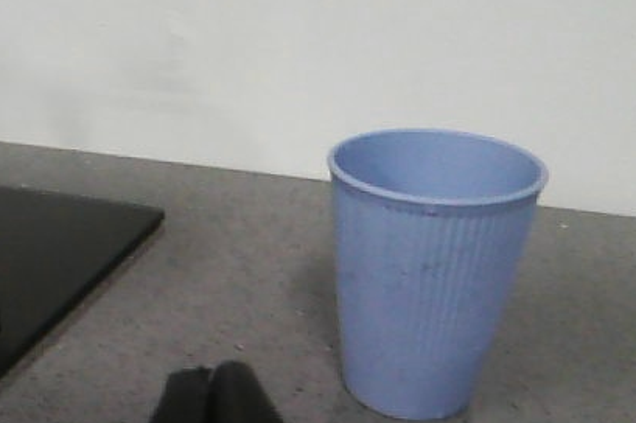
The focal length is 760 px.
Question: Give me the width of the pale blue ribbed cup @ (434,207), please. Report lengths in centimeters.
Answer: 6.6 cm

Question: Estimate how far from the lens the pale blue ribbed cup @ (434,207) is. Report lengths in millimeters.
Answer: 262 mm

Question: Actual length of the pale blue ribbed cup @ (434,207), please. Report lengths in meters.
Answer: 0.122 m

